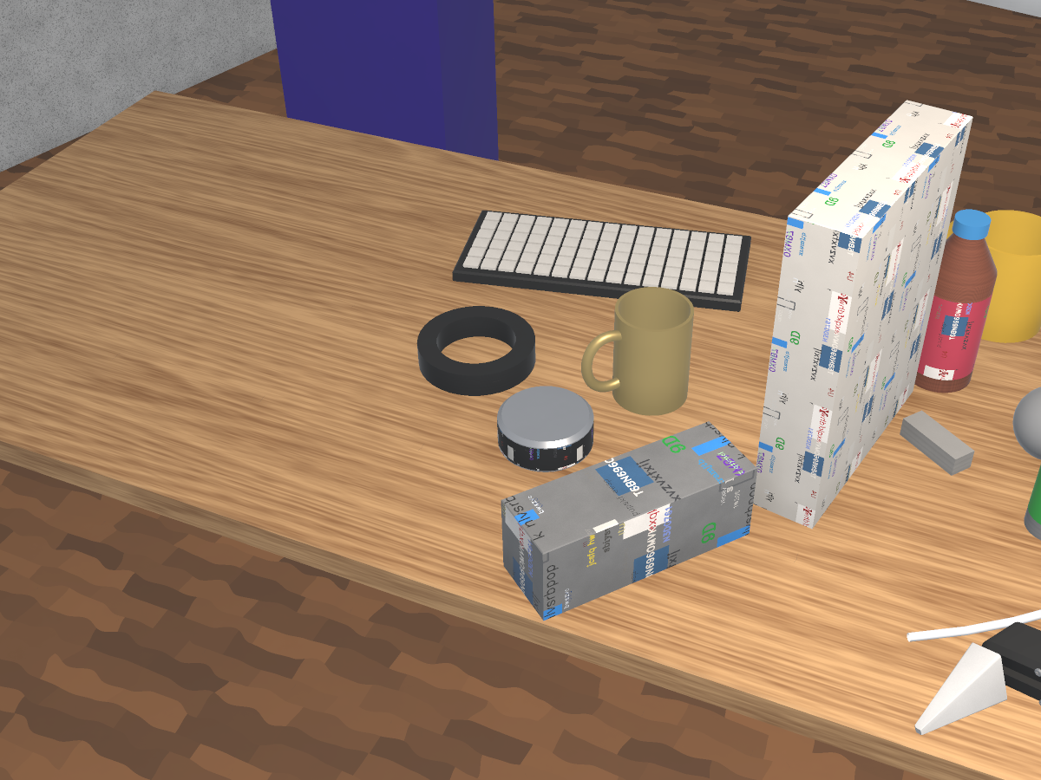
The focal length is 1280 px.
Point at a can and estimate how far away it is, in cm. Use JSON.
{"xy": [545, 429], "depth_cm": 110.1}
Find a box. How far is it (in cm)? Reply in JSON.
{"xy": [626, 518], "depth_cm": 95.8}
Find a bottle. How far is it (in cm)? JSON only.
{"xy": [959, 306], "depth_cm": 112.6}
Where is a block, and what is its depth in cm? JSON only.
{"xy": [937, 443], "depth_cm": 110.2}
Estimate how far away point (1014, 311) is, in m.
1.222
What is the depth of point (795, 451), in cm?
101.5
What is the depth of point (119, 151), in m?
1.593
